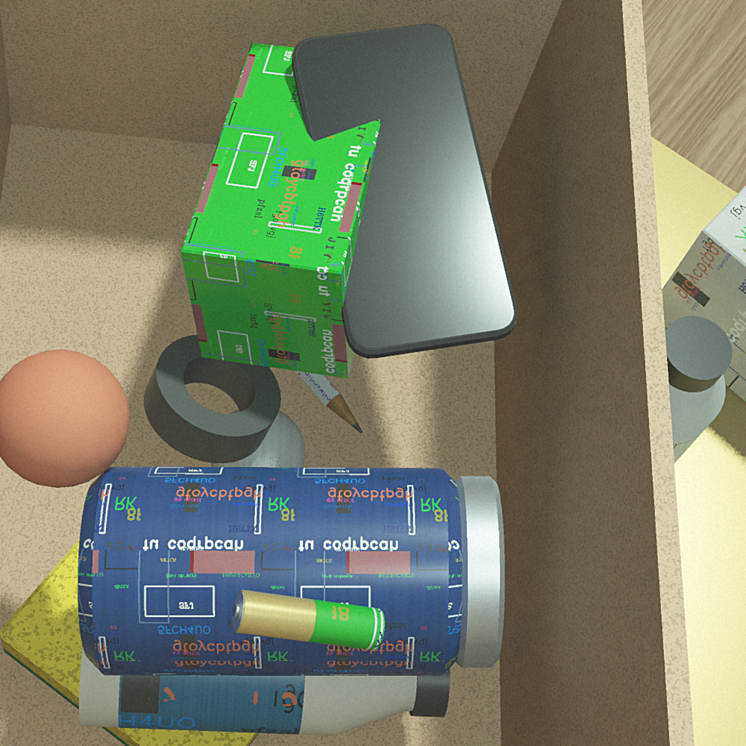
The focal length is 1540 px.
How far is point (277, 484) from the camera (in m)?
0.550
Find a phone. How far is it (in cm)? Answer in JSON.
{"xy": [413, 191], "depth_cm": 62.5}
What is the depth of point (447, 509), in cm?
54.1
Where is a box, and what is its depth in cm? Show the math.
Location: (277, 228)
Edges: (260, 365), (293, 73)
Span in pixels = √((293 - 260)² + (365 - 73)²) = 294 px
Real span ≈ 12.4 cm
Distance from the camera = focal length · real span / span in pixels = 1540 · 12.4 / 294 = 65.0 cm
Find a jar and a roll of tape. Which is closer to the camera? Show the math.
Jar: at (292, 544), depth ≈ 53.3 cm
Roll of tape: at (201, 423), depth ≈ 63.3 cm
Compare the depths: 53.3 < 63.3
Answer: jar
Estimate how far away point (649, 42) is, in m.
1.803
